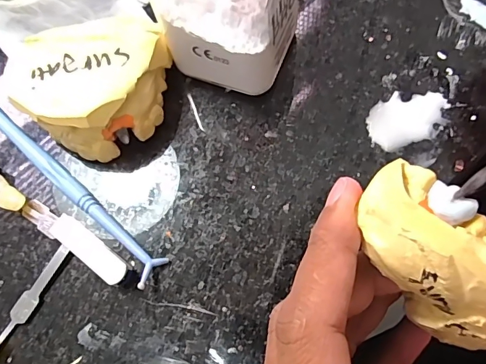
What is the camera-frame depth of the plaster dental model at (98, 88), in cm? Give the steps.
Edge pixels: (5, 88), (166, 88)
Actual size across the view ≈ 5.9 cm
Size in pixels = 166 - 5 = 161 px
Focal length ≈ 420 px
Depth = focal length × actual size / size in pixels = 420 × 5.9 / 161 = 15.4 cm
